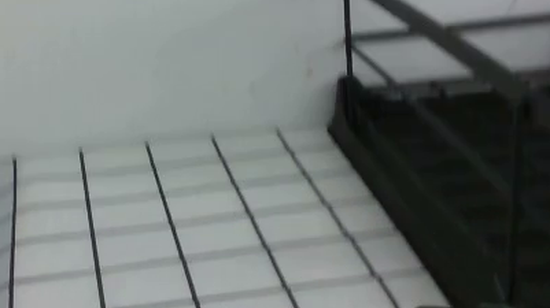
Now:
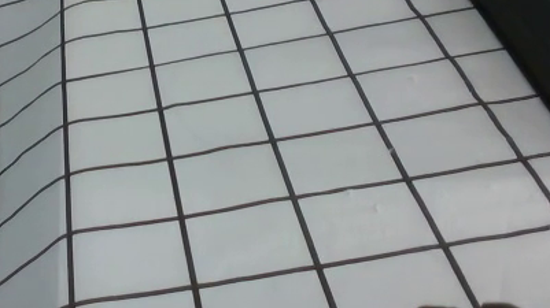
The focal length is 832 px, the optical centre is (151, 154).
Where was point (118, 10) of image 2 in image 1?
[68, 214]
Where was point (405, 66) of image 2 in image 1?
[335, 282]
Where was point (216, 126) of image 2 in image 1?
out of view
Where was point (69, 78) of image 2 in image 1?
[16, 278]
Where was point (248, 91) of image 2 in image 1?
[189, 298]
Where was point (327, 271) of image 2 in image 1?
out of view
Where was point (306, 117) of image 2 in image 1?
out of view
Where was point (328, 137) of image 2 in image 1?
out of view
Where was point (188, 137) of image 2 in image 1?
out of view
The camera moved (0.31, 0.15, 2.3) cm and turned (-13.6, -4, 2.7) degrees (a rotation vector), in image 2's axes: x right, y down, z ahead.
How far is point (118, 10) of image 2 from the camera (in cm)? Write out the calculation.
Match in image 1: (68, 214)
Lens distortion: small
Corrected for the turn = (68, 214) rotated by (13.6, 4, -2.7) degrees = (124, 18)
Disparity in y = 18 - 10 = 8 px, too small to triangulate
Depth ≈ 51.7 cm
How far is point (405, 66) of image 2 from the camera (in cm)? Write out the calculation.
Match in image 1: (335, 282)
Lens distortion: small
Corrected for the turn = (335, 282) rotated by (13.6, 4, -2.7) degrees = (397, 74)
Disparity in x = 397 - 405 = -8 px, too small to triangulate
Depth ≈ 43.7 cm
